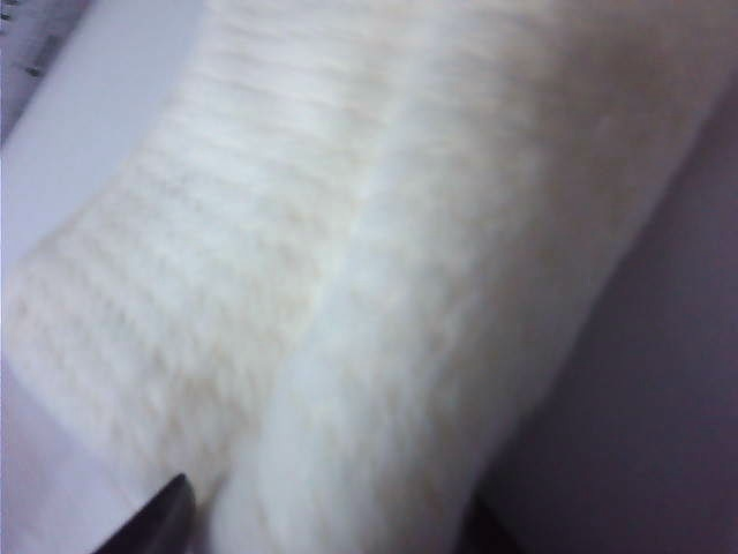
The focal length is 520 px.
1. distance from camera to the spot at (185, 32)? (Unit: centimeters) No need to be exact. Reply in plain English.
Close to 25 centimeters.
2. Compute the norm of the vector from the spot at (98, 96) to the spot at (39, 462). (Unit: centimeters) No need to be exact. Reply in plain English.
Straight line: 20 centimeters.
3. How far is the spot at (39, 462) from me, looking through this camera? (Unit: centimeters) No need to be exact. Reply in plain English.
Close to 28 centimeters.
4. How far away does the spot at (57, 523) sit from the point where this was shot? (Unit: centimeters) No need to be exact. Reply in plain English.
25 centimeters.
